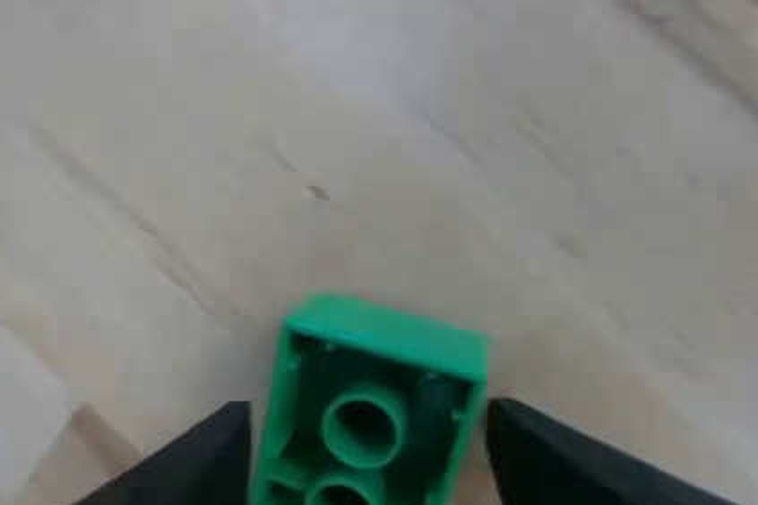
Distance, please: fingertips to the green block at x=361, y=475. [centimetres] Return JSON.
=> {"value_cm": 2.3}
